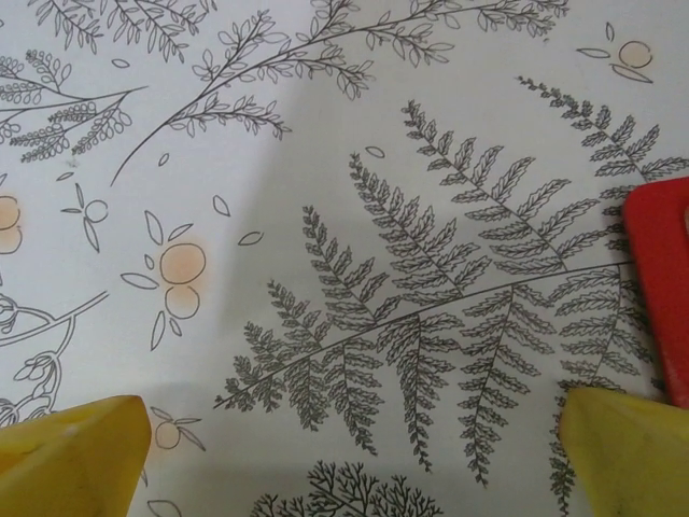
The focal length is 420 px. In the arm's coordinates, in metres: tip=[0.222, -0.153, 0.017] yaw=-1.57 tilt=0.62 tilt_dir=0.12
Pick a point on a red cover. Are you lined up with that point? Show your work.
Red cover: pixel (654, 209)
Spot straight below the gripper: (358, 407)
Offset right in the picture ~ 0.067 m
Offset up in the picture ~ 0.043 m
Picture right, in the arm's axes = (cos(yaw), sin(yaw)) = (cos(-1.57), sin(-1.57)) = (0.001, -1.000)
Picture up, in the arm's axes = (-sin(yaw), cos(yaw)) = (1.000, 0.001)
Move = offset right * picture right + offset up * picture up = 0.067 * (0.001, -1.000) + 0.043 * (1.000, 0.001) = (0.043, -0.067) m
New position = tip + move = (0.222, -0.153) + (0.043, -0.067) = (0.265, -0.220) m
Distance to move = sqrt(0.043**2 + (-0.067)**2) = 0.080 m
Lined up (within 0.02 m)? 0.080 >= 0.02, so no
